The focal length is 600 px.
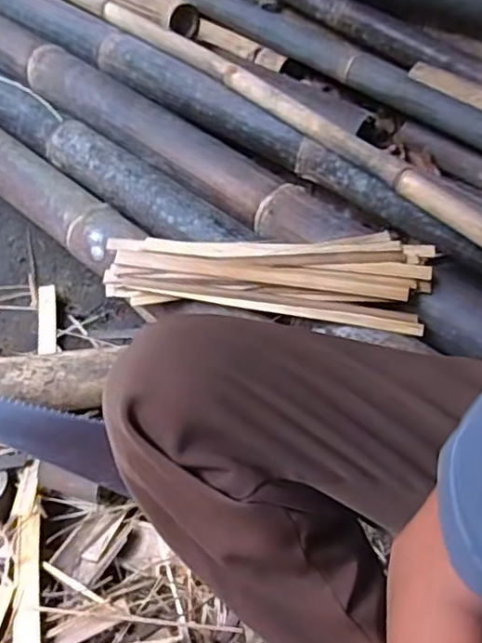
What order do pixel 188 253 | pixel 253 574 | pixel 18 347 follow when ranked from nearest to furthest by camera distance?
pixel 253 574, pixel 188 253, pixel 18 347

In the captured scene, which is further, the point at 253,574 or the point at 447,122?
the point at 447,122

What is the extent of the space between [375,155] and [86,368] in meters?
0.470

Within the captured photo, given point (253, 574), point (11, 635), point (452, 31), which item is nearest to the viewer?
point (253, 574)

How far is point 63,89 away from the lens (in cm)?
102.2

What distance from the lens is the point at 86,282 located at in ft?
3.095

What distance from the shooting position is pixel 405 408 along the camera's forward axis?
1.273 ft

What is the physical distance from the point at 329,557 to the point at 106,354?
451mm

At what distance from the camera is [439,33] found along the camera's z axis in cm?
112.4

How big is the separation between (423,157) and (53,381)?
29.34 inches

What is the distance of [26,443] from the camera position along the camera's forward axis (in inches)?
25.88

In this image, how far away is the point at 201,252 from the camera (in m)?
0.749

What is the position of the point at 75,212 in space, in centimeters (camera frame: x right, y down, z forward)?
(-22.3, -14.6, 85.7)

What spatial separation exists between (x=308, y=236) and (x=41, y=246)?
0.447 meters

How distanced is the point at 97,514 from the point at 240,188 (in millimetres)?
469

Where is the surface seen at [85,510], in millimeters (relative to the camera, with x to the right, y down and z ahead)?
(-180, 220, 695)

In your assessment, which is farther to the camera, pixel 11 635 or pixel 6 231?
pixel 6 231

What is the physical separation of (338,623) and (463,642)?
164mm

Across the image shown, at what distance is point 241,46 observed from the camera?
1269mm

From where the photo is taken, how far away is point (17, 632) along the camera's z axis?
0.583m

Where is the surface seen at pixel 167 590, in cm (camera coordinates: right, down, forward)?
(-7.9, 29.0, 62.9)

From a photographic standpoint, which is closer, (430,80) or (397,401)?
(397,401)

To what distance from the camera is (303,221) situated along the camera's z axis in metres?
0.817
